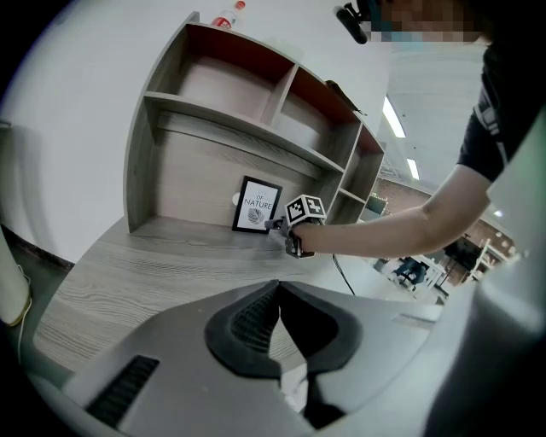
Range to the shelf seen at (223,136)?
Roughly 34.1 centimetres from the viewpoint.
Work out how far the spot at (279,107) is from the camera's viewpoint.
I'd estimate 26.2 centimetres.
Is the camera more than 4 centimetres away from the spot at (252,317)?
yes
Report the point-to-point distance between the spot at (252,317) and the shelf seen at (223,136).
My estimate is 43.7 centimetres.
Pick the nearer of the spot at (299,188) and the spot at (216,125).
The spot at (216,125).
